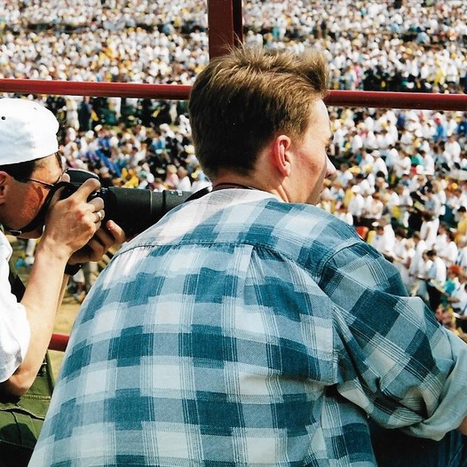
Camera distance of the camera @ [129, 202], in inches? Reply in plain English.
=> In this image, the depth of the camera @ [129, 202] is roughly 98.4 in.
